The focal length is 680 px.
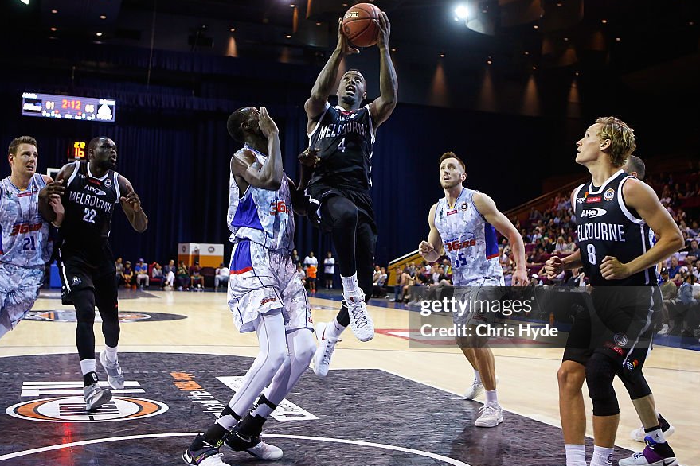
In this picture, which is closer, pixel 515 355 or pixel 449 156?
pixel 449 156

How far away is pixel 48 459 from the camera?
351cm

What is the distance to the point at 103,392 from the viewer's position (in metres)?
4.62

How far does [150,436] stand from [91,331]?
102cm

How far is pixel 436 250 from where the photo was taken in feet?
17.9

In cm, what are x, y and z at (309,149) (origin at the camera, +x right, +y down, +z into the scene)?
(-24, -50, 409)

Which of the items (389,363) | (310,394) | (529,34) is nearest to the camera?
(310,394)

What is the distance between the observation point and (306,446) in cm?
402

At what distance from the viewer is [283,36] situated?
23.9m

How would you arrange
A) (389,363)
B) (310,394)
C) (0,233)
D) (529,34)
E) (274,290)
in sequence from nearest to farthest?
1. (274,290)
2. (0,233)
3. (310,394)
4. (389,363)
5. (529,34)

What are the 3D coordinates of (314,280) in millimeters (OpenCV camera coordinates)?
(-1193, 1573, 22645)

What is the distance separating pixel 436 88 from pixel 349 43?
22.1 meters

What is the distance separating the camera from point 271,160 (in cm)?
359

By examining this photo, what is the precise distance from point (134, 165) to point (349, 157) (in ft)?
70.6

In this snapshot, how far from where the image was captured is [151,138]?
2452 centimetres

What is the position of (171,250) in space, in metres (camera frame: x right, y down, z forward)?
(-6.48, 0.65, 24.58)

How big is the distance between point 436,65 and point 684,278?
53.5ft

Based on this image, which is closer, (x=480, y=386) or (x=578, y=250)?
(x=578, y=250)

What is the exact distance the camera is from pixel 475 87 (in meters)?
26.1

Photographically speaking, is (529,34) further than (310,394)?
Yes

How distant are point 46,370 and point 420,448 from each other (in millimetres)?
3858

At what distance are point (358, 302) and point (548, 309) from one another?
27.3ft

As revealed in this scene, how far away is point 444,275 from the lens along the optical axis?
1643 cm
